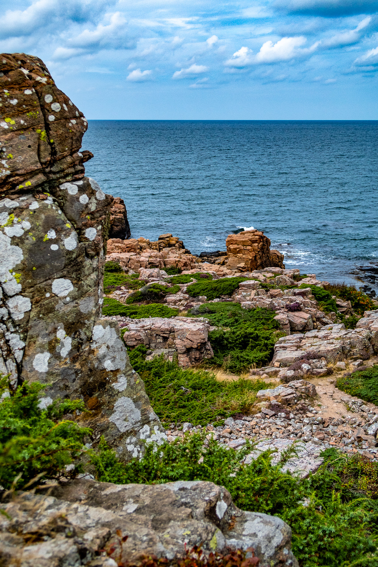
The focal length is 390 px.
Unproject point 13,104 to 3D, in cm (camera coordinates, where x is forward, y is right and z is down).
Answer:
(551, -251, -255)

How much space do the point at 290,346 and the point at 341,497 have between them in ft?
26.0

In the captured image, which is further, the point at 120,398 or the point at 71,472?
the point at 120,398

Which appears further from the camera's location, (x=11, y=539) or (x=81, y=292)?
(x=81, y=292)

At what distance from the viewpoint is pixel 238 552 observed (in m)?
3.01

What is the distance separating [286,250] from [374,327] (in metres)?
26.8

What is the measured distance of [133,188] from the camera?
75.8 m

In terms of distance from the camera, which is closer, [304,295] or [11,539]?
[11,539]

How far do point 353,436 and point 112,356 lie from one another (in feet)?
19.5

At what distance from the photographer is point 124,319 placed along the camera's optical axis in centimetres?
1628

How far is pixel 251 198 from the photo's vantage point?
67.3m

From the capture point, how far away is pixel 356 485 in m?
6.77

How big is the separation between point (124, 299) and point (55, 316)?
14.4m

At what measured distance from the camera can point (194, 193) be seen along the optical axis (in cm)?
7212

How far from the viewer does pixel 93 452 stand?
460cm

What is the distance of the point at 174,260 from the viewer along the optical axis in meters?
28.7

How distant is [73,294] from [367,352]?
37.4 ft

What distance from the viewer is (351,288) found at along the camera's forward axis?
24.5 m

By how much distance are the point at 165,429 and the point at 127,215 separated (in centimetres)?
4638

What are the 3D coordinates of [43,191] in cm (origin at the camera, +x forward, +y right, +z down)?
(579, -218, -138)

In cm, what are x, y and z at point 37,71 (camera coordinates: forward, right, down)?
(577, -227, -316)

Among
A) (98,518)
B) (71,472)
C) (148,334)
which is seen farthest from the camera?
(148,334)

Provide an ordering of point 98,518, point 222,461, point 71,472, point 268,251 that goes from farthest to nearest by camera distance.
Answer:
point 268,251 → point 222,461 → point 71,472 → point 98,518
